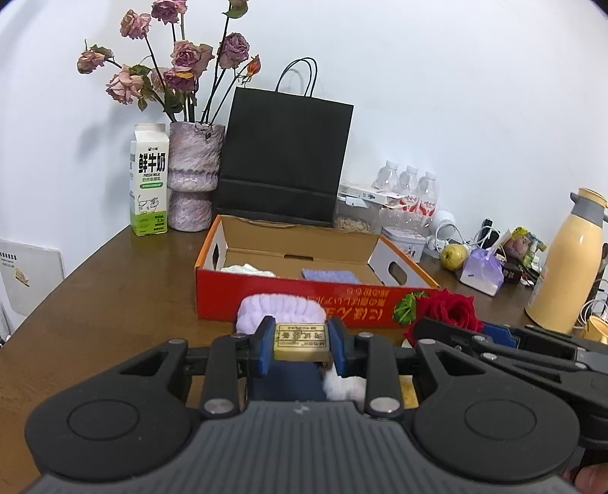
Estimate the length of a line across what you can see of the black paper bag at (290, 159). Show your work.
Actual size ≈ 25.2 cm
Endpoints: (222, 148), (341, 168)
Apparent size = sqrt((341 - 222)^2 + (168 - 148)^2) = 121 px
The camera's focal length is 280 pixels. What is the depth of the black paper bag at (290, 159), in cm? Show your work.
Depth = focal length * actual size / apparent size = 280 * 25.2 / 121 = 58.3 cm
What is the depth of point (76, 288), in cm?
31.7
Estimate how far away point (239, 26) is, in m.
0.52
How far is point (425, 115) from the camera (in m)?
0.66
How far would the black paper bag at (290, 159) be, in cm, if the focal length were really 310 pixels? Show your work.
Depth = focal length * actual size / apparent size = 310 * 25.2 / 121 = 64.6 cm
